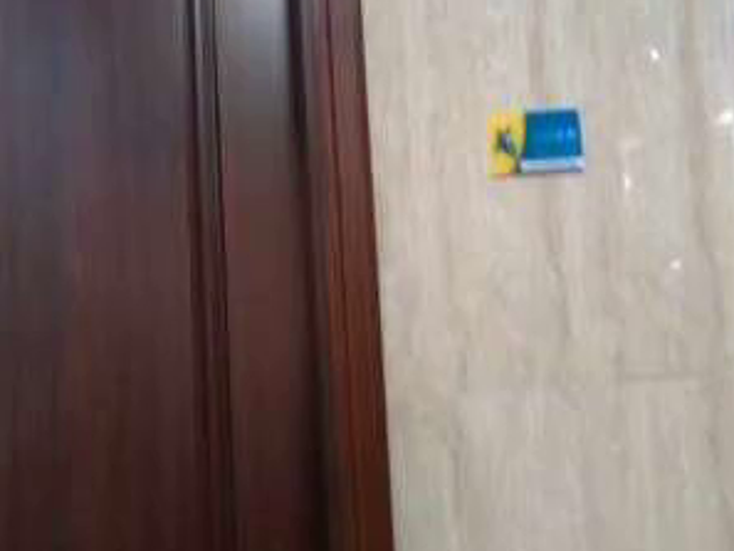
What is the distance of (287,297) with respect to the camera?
961 mm

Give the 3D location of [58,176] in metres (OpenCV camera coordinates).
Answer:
(-0.374, -0.092, 0.936)

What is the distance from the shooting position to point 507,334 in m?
0.950

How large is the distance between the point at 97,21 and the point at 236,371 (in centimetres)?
37.0

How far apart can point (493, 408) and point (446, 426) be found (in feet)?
0.182

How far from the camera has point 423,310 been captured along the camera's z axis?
0.938 metres

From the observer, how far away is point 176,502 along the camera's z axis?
0.898 m

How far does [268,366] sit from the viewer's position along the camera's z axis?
0.942 metres

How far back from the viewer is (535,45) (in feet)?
3.350

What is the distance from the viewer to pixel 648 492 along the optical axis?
0.945 metres

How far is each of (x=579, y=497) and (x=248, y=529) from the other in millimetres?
368

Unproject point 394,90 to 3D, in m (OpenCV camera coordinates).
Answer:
(0.025, -0.160, 0.978)

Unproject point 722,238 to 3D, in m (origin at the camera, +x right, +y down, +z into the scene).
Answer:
(0.402, -0.028, 1.024)

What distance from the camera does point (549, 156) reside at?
1.000 meters

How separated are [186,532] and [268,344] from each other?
0.627 ft

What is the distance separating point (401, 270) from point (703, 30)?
430 mm

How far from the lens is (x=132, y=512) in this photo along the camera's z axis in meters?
0.888

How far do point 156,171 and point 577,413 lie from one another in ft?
1.737
